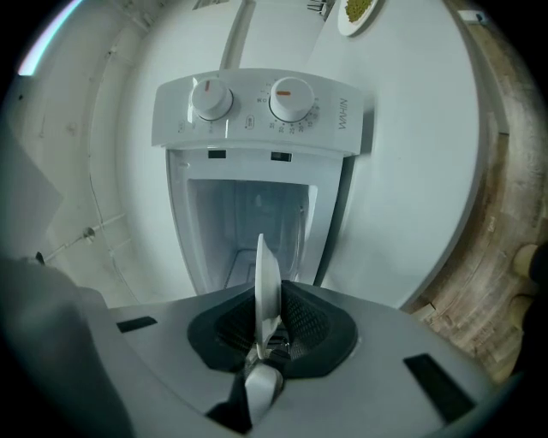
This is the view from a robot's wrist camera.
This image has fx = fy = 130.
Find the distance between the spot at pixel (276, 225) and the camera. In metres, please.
0.467 m.
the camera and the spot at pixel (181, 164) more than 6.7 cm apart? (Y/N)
Y.
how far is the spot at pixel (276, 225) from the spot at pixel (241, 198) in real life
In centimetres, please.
15.7 cm.
